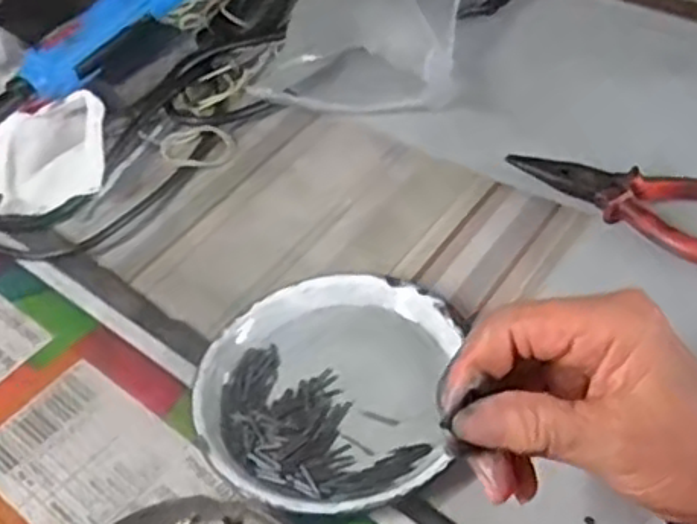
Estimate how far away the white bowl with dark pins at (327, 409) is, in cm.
41.0
